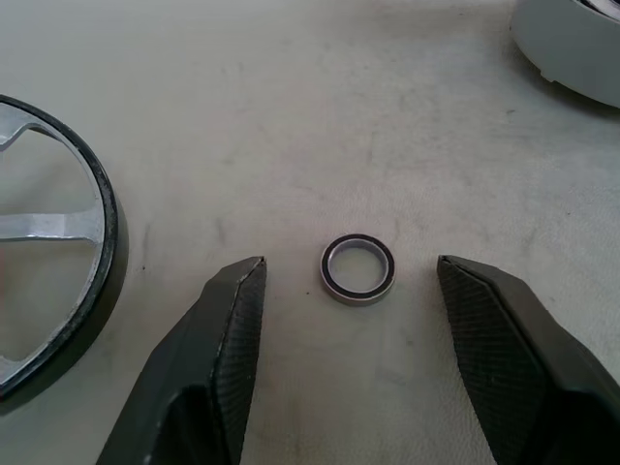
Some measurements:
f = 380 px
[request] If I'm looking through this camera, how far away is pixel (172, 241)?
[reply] Pixel (172, 241) sits about 4.3 inches away.
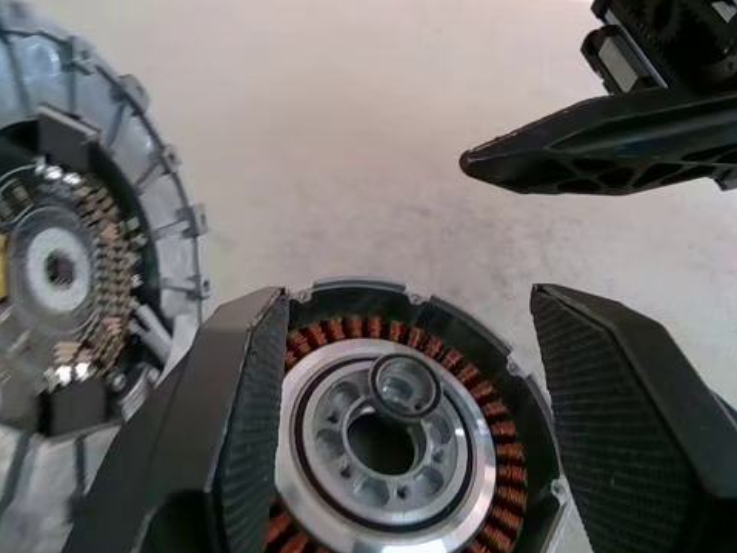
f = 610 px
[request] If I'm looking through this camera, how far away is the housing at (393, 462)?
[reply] The housing at (393, 462) sits about 6.2 inches away.
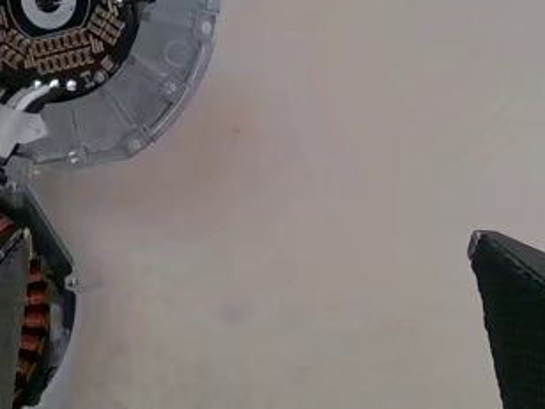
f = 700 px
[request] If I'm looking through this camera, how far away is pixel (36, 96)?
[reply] Pixel (36, 96) sits about 6.4 inches away.
